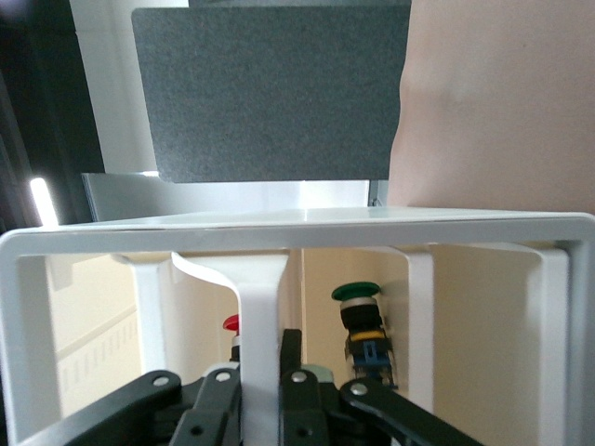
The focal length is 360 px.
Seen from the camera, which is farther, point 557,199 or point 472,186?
point 472,186

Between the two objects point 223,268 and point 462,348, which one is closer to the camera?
point 223,268

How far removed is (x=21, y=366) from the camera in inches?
6.81

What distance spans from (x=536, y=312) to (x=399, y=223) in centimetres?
9.7

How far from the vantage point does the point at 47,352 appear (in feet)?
0.61

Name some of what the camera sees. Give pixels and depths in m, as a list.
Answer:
- green-capped button (362, 325): 0.262 m

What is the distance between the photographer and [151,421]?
100 millimetres

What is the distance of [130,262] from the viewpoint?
175mm

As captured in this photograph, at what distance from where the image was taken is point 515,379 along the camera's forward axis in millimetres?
214

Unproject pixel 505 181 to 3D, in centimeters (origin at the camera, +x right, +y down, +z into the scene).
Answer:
(15.1, -3.4, 26.4)

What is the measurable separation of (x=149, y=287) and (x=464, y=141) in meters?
0.29

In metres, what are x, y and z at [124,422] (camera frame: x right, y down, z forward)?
(-0.047, 0.052, 0.096)

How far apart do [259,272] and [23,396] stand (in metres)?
0.14

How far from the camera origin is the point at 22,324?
0.17 meters

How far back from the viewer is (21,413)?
175 mm

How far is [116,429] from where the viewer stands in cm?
9.3

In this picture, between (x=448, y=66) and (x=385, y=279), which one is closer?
(x=385, y=279)

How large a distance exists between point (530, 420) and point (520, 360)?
31 mm
